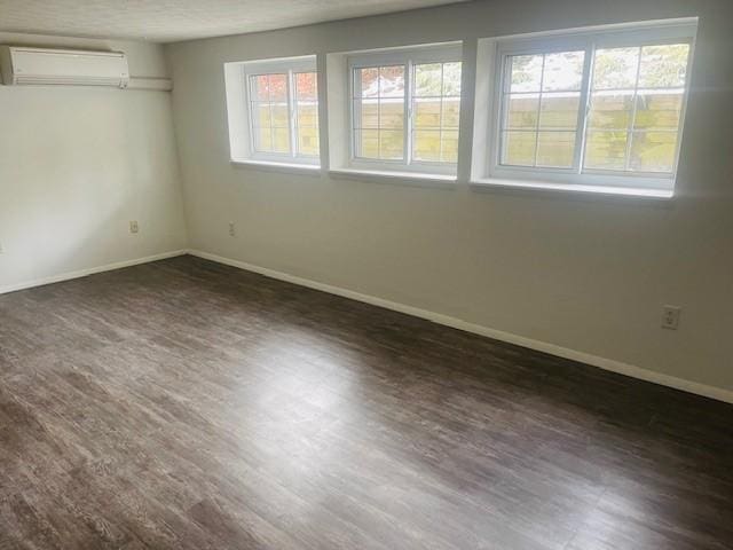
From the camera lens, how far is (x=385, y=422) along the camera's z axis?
2.56m

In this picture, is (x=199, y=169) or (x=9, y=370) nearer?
(x=9, y=370)

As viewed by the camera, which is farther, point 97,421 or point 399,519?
point 97,421

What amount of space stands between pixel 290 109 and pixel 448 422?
3.09 meters

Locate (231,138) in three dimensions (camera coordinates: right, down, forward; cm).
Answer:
(-122, -124, 483)

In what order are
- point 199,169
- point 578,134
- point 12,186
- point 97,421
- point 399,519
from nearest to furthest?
point 399,519
point 97,421
point 578,134
point 12,186
point 199,169

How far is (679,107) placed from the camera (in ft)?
9.00

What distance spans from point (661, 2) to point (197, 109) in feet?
12.9

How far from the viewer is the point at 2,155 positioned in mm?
4289

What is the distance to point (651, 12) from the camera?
8.43 ft

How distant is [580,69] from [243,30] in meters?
2.58

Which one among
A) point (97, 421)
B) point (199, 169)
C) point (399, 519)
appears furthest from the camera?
point (199, 169)

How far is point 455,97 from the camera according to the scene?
357 cm

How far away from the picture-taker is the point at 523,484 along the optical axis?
2123 mm

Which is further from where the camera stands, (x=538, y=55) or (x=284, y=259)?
(x=284, y=259)

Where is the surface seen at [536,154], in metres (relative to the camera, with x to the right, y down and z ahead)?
(1.05, -0.75, 3.29)

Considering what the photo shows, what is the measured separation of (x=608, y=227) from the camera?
114 inches

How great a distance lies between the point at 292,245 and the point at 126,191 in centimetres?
182

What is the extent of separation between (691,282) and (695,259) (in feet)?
0.40

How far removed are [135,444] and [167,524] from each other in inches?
23.4

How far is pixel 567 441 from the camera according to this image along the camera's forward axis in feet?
7.89

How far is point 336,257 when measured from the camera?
4320mm

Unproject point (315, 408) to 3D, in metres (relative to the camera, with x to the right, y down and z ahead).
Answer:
(-0.26, 0.67, 2.67)
